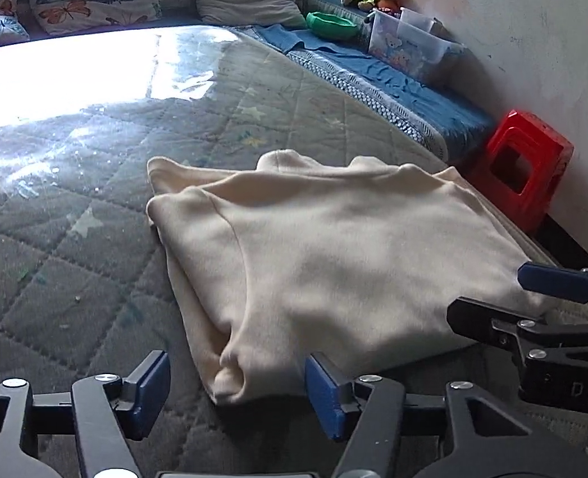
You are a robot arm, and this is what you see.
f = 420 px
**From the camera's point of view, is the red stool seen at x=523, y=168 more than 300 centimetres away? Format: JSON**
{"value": false}

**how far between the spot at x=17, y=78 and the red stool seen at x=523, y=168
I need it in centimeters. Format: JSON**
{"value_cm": 176.9}

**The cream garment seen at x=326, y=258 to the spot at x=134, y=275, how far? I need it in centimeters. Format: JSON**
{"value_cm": 10.1}

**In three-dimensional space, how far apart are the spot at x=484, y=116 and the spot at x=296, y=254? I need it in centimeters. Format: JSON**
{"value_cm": 189.1}

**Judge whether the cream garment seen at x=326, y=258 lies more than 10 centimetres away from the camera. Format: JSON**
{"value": true}

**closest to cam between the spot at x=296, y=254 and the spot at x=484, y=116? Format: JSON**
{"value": "spot at x=296, y=254"}

